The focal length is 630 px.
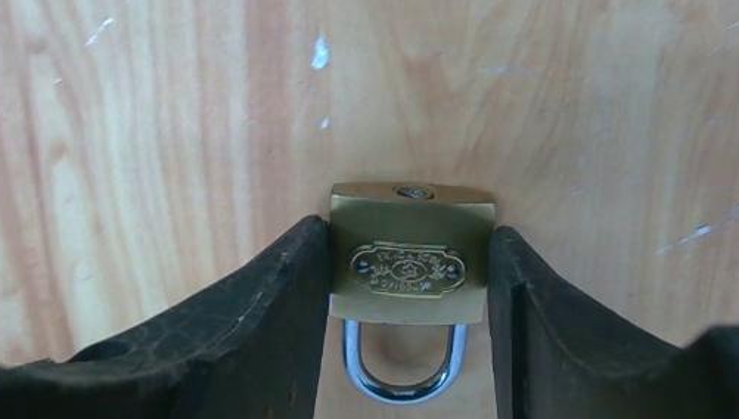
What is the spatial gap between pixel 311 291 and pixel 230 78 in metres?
0.05

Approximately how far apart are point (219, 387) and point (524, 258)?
0.06 meters

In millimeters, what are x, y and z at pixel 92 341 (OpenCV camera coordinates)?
(-72, 34, 177)

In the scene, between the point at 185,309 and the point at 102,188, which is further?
the point at 102,188

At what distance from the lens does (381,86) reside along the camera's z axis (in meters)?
0.14

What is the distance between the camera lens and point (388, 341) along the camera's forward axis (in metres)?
0.17

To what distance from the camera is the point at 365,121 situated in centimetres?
14.4

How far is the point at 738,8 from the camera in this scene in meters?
0.12

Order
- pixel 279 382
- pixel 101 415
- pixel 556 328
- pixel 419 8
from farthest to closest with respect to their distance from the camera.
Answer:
pixel 419 8 > pixel 279 382 > pixel 556 328 > pixel 101 415

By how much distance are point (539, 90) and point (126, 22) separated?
0.09 m

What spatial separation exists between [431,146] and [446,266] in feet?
0.09

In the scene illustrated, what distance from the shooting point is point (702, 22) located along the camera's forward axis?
4.98 inches

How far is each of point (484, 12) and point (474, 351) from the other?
86mm

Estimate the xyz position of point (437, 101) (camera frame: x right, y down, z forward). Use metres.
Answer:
(0.015, -0.024, 0.140)

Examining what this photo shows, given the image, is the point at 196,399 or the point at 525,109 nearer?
the point at 196,399

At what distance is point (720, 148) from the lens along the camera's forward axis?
13.7cm

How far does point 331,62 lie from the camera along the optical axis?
139 millimetres

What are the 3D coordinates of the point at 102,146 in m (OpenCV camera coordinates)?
(-0.062, -0.015, 0.154)

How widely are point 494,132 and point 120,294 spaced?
0.10 m

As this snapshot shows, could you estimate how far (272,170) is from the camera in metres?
0.15

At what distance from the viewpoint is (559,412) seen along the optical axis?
71 millimetres

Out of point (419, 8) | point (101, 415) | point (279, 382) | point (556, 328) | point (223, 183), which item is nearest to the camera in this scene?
point (101, 415)
